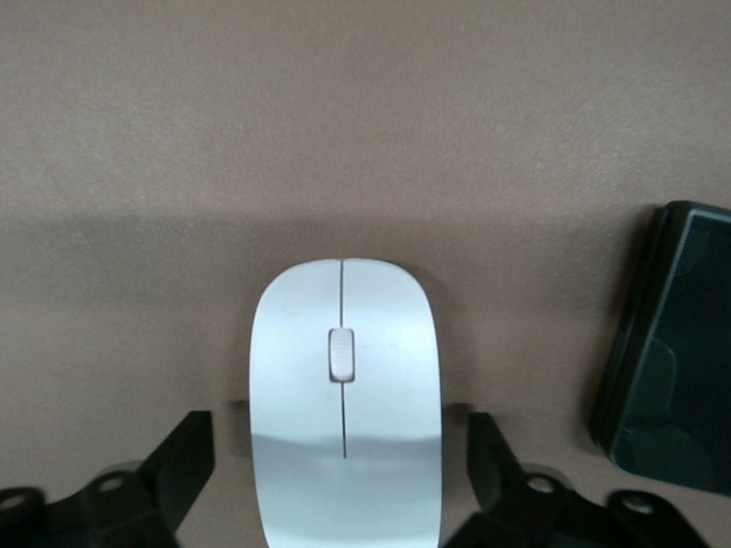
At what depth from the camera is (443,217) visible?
138 mm

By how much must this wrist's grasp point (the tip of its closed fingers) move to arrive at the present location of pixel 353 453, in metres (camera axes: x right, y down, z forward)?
(0.006, -0.011, -0.036)

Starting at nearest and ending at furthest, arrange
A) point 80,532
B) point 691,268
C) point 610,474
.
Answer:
point 80,532
point 691,268
point 610,474

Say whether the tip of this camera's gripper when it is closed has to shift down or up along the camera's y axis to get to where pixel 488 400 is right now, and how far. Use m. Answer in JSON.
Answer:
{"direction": "up", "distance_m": 0.022}

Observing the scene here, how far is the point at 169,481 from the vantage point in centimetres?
12.1

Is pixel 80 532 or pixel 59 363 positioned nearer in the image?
pixel 80 532

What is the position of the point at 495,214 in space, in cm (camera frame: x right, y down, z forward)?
(3.9, -2.0, 13.7)

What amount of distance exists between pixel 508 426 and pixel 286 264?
9.1cm

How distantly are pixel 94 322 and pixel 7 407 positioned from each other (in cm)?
4.6

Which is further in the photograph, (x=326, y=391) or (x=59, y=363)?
(x=59, y=363)

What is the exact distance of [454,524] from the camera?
0.153 metres

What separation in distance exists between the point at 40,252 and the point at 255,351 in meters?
0.085

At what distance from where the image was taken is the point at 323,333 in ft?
0.415

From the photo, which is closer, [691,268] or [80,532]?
[80,532]

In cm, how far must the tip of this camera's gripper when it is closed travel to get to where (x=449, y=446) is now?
4.1

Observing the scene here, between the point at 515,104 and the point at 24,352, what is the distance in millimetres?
182

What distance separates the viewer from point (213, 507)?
157 millimetres

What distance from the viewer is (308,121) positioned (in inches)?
5.37

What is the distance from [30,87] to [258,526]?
0.165 m

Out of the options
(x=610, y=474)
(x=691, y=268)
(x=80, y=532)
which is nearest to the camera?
(x=80, y=532)

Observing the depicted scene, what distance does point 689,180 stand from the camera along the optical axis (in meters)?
0.133

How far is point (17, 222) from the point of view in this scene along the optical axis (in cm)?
14.6

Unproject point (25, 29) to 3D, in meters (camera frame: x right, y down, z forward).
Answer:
(-0.107, -0.078, 0.137)

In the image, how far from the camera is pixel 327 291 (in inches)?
5.00

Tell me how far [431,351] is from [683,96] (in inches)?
4.17

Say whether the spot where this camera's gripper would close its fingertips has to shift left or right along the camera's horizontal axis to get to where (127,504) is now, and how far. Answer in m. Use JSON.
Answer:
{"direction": "left", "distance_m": 0.045}

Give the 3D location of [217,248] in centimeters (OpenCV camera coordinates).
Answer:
(-4.9, -1.0, 14.3)
